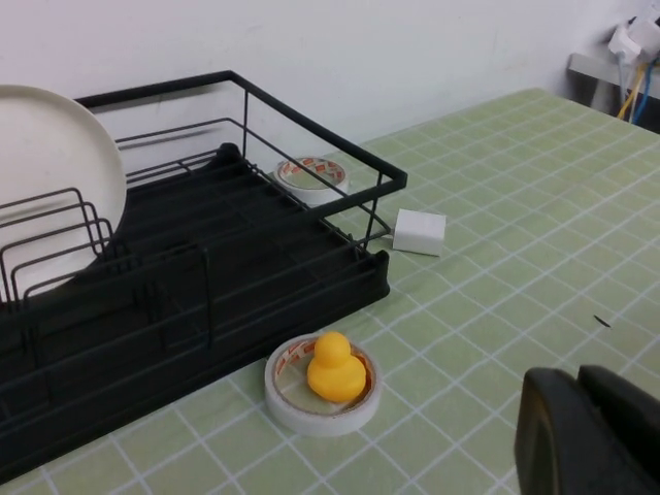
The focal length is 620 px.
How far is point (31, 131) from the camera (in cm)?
51.3
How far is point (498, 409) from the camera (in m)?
0.502
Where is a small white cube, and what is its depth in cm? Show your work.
Position in the image: (418, 231)
Edge pixels: (395, 229), (443, 236)
Size in pixels = √((443 - 395)² + (236 - 229)²) = 49 px
Real size ≈ 5.1 cm
Depth = focal length × real size / size in pixels = 620 × 5.1 / 49 = 64.5 cm
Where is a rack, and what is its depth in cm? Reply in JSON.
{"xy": [230, 262], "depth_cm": 60.9}
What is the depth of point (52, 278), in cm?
56.0
